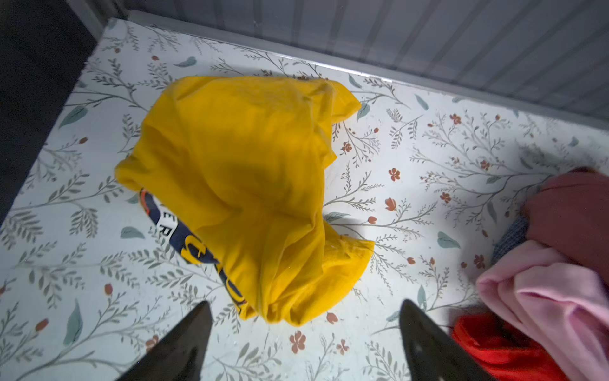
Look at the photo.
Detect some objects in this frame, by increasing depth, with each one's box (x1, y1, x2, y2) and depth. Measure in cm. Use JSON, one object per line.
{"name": "yellow shirt", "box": [116, 77, 374, 326], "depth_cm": 16.7}
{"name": "red cloth", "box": [452, 313, 568, 381], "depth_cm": 20.0}
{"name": "blue denim cloth", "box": [491, 216, 529, 265], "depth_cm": 26.9}

